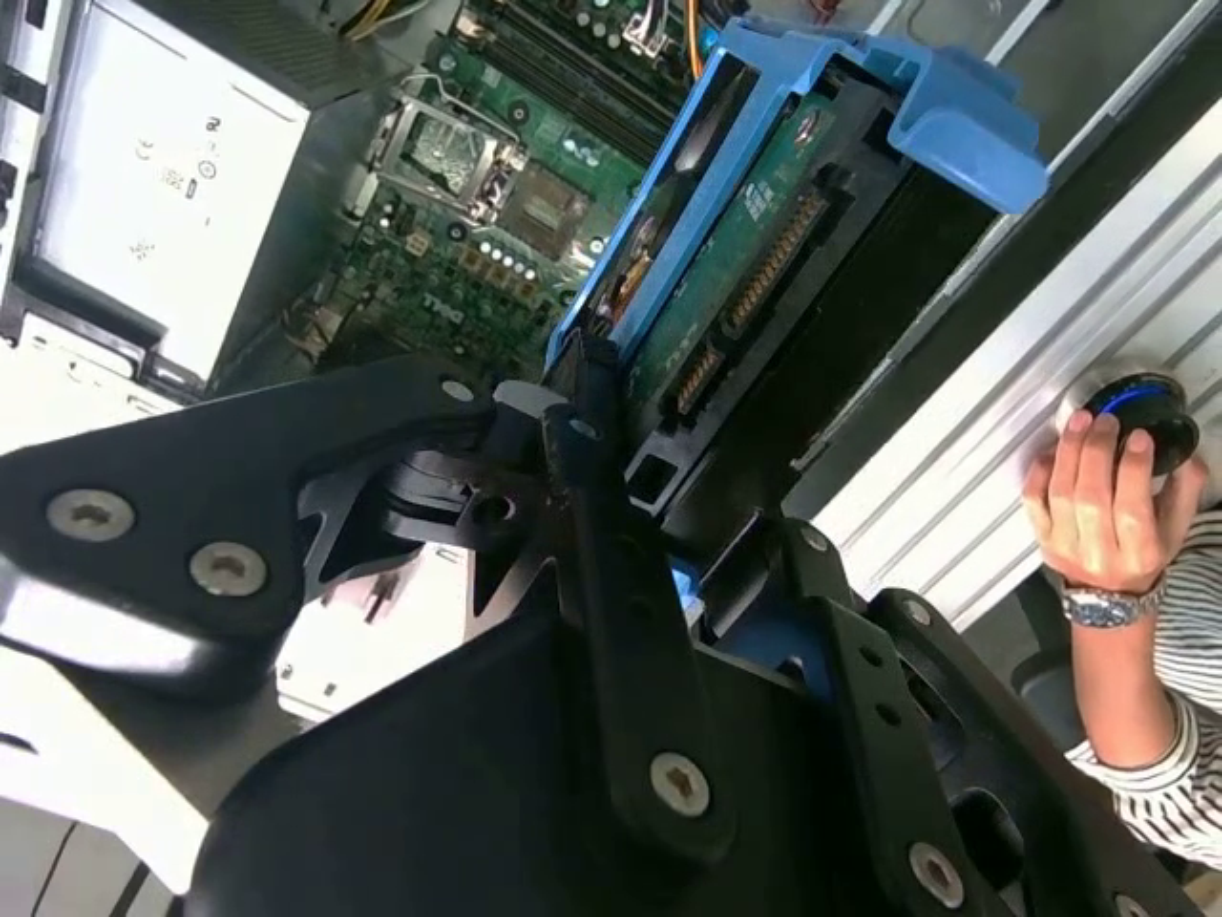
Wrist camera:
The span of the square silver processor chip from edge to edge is 4.1 centimetres.
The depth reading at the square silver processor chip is 42.5 centimetres.
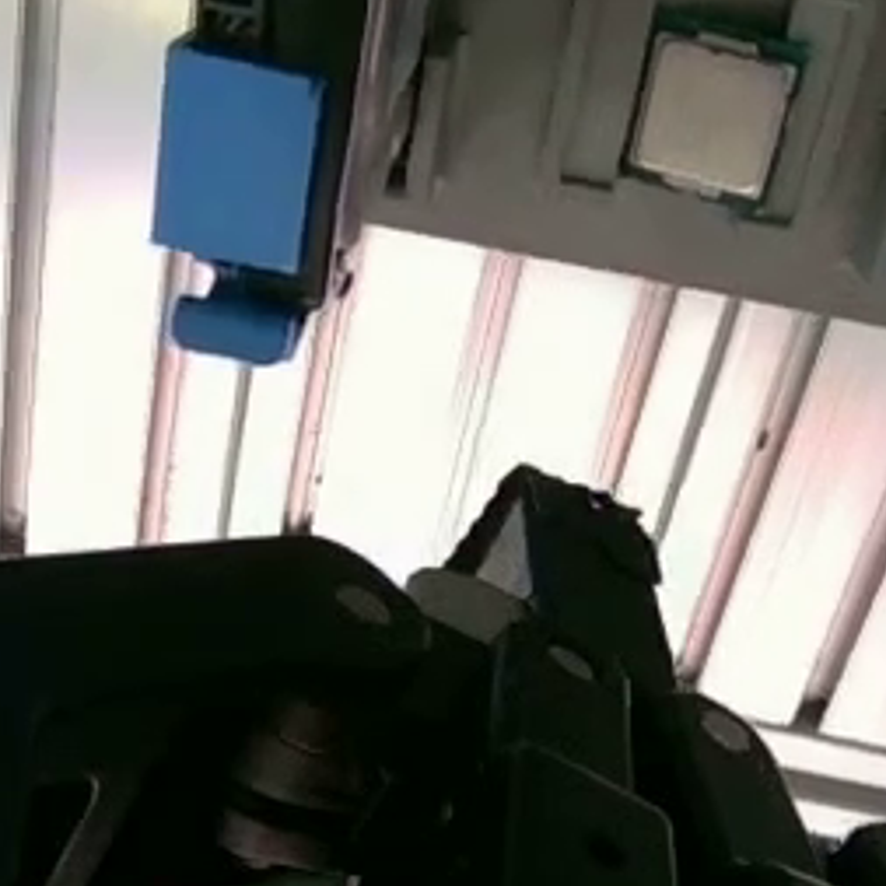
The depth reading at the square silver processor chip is 31.2 centimetres.
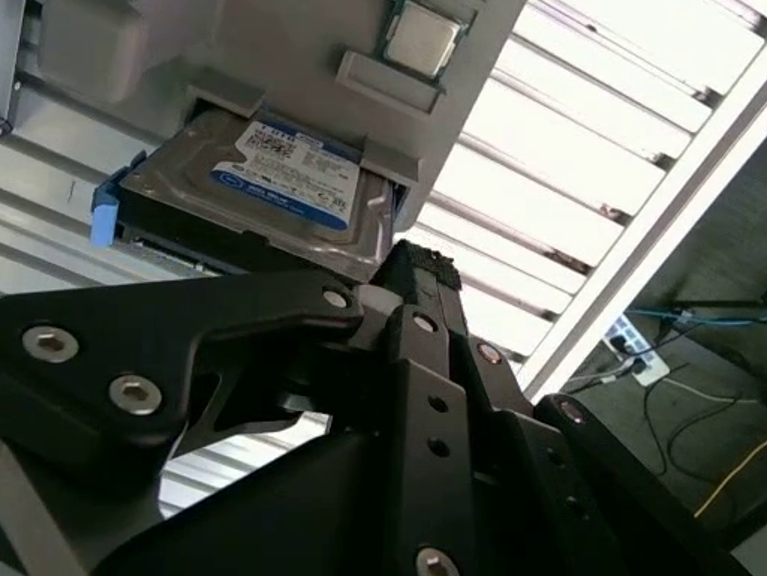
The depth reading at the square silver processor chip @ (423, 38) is 30.1 centimetres.
